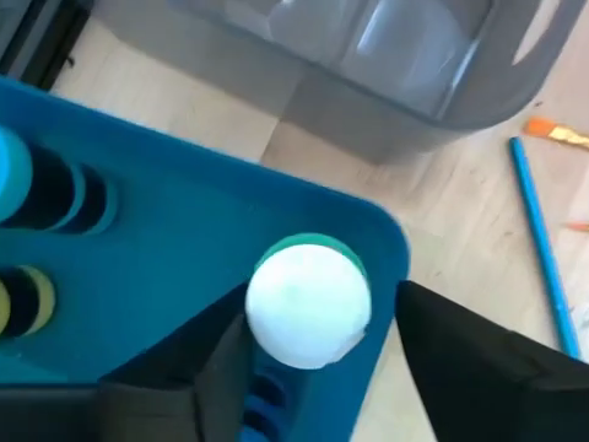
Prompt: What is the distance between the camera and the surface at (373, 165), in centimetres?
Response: About 18.8 centimetres

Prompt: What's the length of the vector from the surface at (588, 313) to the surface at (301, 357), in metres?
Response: About 0.164 metres

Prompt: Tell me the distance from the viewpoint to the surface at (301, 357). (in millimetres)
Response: About 86 millimetres

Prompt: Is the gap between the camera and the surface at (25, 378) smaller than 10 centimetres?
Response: No

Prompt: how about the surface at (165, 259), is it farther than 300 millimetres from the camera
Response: No

